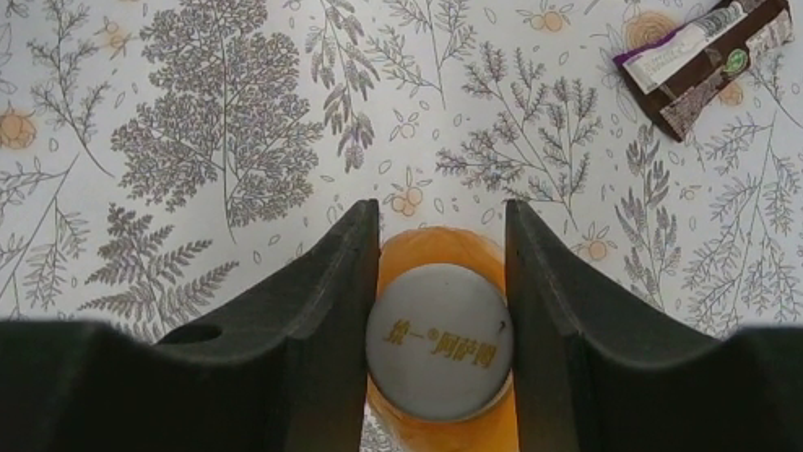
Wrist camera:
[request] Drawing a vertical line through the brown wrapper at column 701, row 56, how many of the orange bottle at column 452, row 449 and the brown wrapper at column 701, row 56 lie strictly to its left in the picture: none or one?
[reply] One.
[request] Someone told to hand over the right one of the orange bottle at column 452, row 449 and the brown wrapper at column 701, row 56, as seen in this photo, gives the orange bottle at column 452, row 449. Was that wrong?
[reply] Yes.
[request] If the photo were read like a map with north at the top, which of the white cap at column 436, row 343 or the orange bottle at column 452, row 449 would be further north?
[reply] The white cap.
